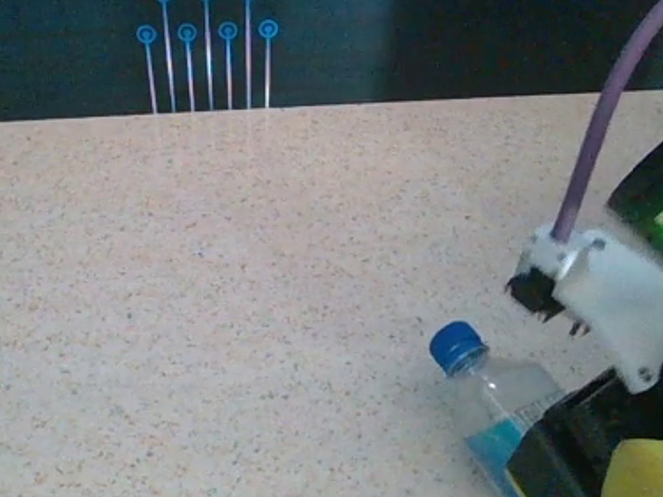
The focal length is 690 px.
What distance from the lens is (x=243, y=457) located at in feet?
1.41

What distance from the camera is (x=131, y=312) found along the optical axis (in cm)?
49.4

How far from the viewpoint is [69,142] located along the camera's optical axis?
61.6 centimetres

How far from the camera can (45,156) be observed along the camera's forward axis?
0.60 meters

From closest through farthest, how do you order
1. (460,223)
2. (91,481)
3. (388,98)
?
(91,481) < (460,223) < (388,98)

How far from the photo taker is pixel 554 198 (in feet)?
2.02

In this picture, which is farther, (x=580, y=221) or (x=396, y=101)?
(x=396, y=101)

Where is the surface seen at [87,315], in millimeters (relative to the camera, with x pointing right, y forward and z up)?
(-178, 489, -49)

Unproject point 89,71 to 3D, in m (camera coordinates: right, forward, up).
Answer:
(-0.225, 0.612, 0.164)

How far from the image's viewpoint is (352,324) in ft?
1.66

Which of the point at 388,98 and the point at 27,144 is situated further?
the point at 388,98

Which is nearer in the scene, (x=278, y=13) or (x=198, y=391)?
(x=198, y=391)

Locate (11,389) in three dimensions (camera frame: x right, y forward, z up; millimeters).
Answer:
(-214, 442, -95)

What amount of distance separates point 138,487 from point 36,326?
0.15 m

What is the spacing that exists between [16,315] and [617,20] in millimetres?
597

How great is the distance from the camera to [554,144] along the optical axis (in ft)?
2.19

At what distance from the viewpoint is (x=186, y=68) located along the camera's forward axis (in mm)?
628

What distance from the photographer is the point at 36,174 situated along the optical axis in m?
0.58

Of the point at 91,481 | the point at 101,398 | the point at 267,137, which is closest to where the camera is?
the point at 91,481

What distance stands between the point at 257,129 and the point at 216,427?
0.31 metres

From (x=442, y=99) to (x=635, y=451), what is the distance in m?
0.64

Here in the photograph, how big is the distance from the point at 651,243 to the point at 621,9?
50.8 cm
